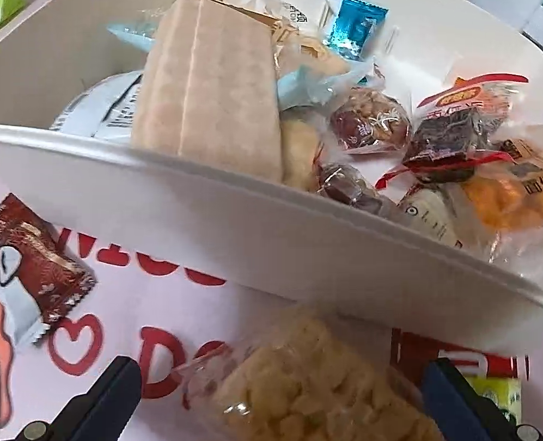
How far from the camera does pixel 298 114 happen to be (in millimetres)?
156

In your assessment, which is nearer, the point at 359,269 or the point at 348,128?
the point at 359,269

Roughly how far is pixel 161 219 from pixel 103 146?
3.4cm

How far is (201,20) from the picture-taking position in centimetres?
13.1

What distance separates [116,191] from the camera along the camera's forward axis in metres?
0.089

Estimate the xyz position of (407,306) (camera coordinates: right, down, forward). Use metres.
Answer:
(0.049, 0.030, 0.111)

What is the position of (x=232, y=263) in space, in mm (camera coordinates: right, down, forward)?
(-14, 15, 121)

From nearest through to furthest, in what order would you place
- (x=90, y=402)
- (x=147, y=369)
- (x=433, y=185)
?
(x=90, y=402)
(x=147, y=369)
(x=433, y=185)

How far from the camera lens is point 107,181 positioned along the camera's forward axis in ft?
0.277

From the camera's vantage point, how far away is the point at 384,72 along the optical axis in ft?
0.802

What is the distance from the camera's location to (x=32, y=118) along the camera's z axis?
0.418ft

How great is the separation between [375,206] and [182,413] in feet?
0.369

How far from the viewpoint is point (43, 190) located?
0.344 ft

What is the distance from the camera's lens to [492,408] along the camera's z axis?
0.065 m

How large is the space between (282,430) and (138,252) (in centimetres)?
10.1

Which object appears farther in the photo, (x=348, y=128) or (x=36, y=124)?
(x=348, y=128)

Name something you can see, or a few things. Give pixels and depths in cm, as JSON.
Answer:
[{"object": "puffed-rice bar", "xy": [323, 424], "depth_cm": 9.9}, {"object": "brown packet", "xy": [31, 255], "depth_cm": 12.6}, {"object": "white bin", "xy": [226, 234], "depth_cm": 9.7}]
